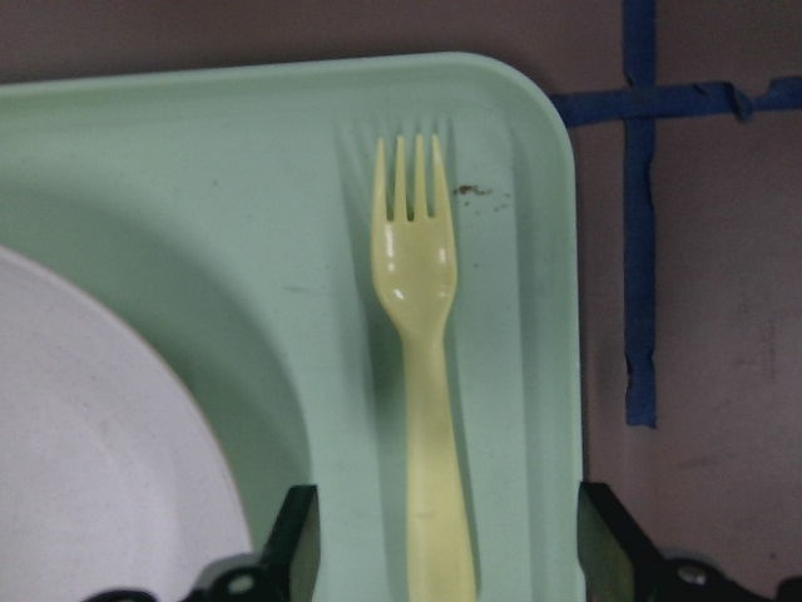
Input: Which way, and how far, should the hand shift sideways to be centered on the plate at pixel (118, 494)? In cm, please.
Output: left by 10
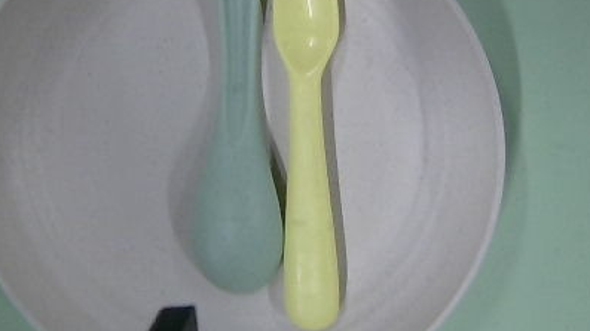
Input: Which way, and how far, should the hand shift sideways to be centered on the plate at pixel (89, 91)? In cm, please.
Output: left by 12
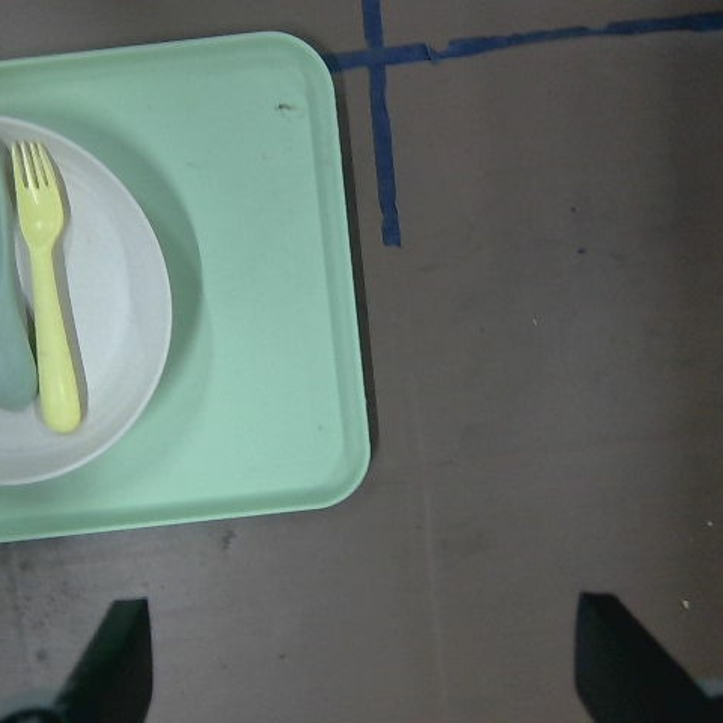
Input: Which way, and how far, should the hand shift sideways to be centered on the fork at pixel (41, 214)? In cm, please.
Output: left by 16
